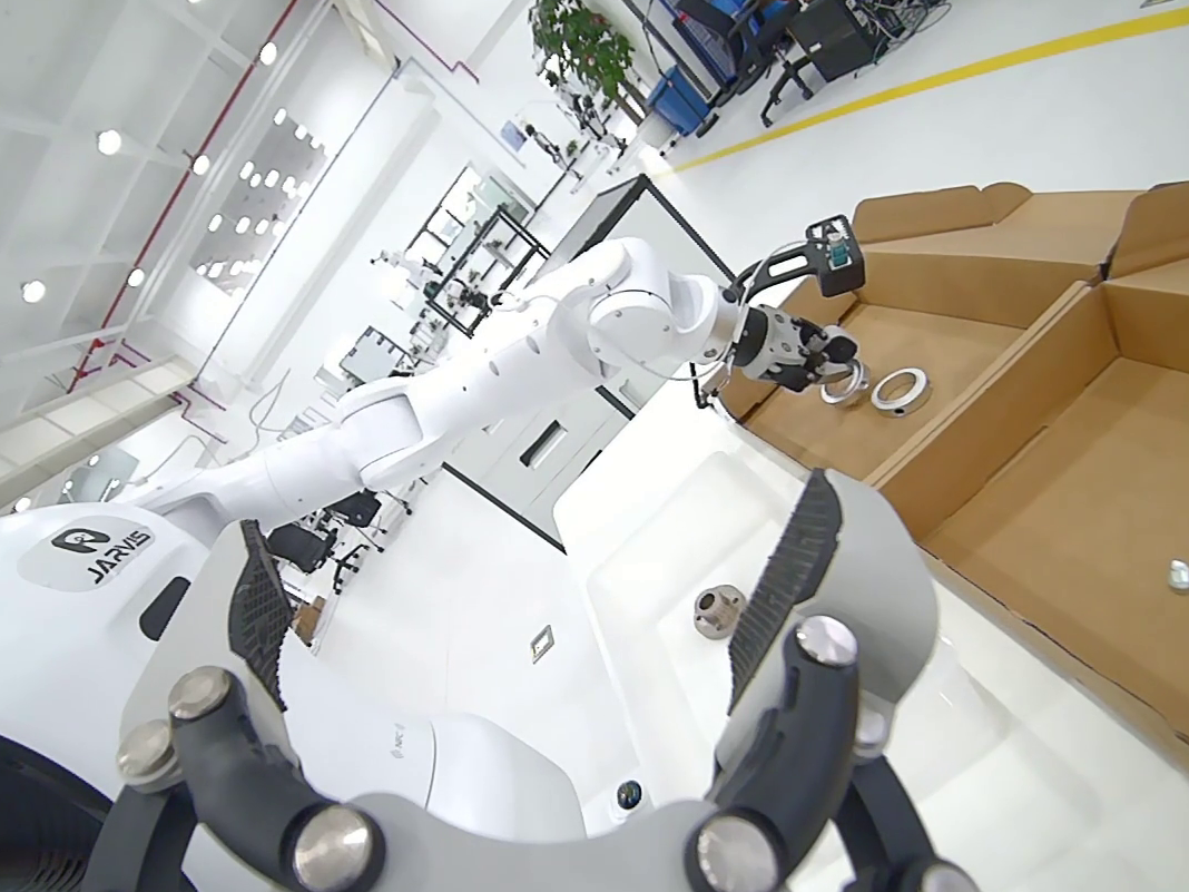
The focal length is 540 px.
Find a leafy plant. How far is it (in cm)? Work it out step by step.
Pixel: (581, 49)
Endpoints: (531, 30), (631, 64)
Span in pixels = √((631 − 531)² + (64 − 30)²) = 106 px
Physical span ≈ 75.7 cm
Depth = focal length × physical span / span in pixels = 540 × 75.7 / 106 = 385.6 cm
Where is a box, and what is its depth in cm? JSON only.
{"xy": [1116, 446], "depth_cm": 32.6}
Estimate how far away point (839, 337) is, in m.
0.525
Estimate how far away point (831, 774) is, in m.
0.063
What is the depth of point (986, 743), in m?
0.297
